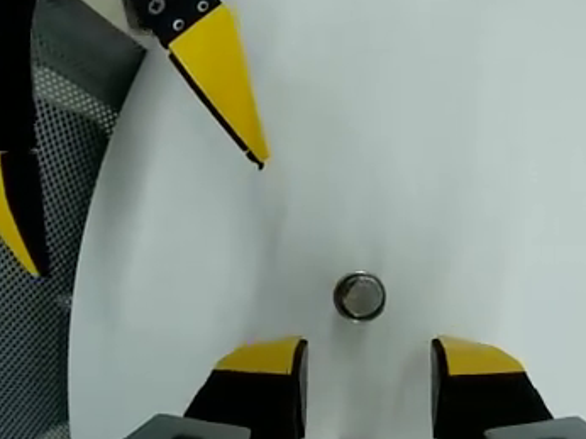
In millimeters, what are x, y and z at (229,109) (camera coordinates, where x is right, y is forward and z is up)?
(-19, 97, 30)

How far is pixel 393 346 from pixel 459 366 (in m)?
0.069

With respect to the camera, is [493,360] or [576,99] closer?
[493,360]

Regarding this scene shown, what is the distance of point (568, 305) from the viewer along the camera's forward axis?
0.432ft

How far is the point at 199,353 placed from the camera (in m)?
0.161

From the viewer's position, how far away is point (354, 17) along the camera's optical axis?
17.9 centimetres

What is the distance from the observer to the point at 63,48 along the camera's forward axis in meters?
0.163

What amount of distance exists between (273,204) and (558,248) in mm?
140

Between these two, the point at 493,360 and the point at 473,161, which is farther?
the point at 473,161

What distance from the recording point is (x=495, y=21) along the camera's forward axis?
164mm

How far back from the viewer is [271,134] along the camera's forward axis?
0.572 feet

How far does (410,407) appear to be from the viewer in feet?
0.455

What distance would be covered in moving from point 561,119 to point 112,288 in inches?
10.23

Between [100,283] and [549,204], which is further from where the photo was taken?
[100,283]

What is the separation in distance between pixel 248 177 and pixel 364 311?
8.2cm

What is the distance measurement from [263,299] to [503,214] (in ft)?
0.387

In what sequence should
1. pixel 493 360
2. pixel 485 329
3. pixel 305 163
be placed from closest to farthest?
pixel 493 360
pixel 485 329
pixel 305 163

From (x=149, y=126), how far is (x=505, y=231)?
19.5 centimetres

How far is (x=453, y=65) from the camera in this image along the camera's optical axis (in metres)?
0.164

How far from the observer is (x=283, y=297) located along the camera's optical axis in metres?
0.159

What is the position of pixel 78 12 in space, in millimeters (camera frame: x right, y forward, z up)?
(-135, 160, 116)

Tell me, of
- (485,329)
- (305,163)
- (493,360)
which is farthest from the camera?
(305,163)

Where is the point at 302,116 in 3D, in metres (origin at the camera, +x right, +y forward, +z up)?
(0.004, 0.173, 0.051)
